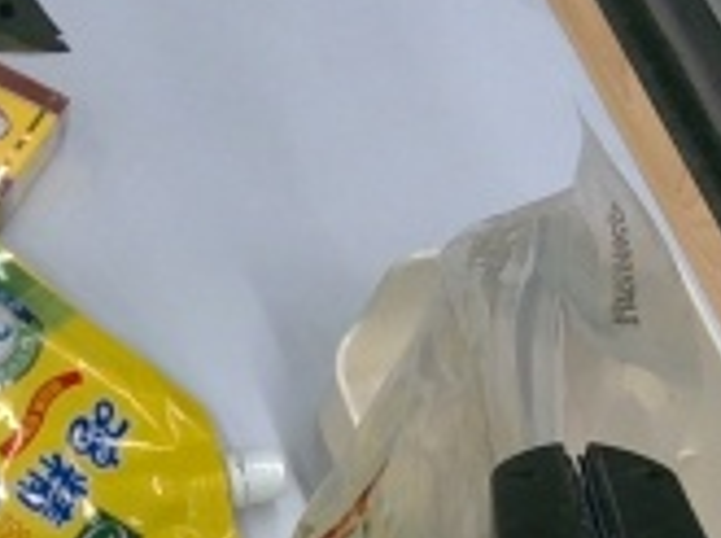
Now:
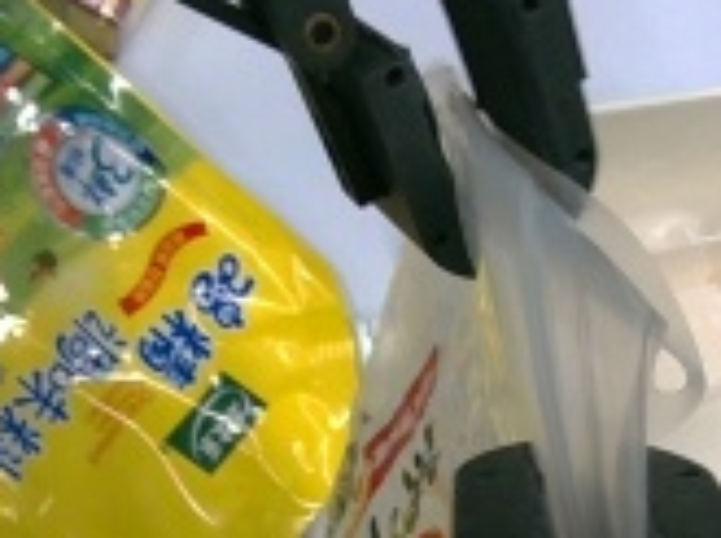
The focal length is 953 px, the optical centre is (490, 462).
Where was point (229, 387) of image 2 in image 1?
[106, 522]
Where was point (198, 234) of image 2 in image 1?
[74, 382]
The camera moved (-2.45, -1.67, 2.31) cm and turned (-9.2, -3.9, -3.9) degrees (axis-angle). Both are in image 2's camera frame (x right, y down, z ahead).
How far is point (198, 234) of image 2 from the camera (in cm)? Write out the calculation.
Match in image 1: (74, 382)
Lens distortion: small
With the camera's turn undone = (74, 382) rotated by (9.2, 3.9, 3.9) degrees = (150, 202)
Disparity in x = 150 - 198 = -48 px
Pixels from centre = 150 - 490 = -340 px
Depth = (focal length * move right - pixels from centre * move ahead) / disparity = (953 * (-2.45) - (-340) * 2.31) / (-48) = (-2334.85 - (-785.4)) / (-48) = -1549.45 / (-48) = 32.3 cm
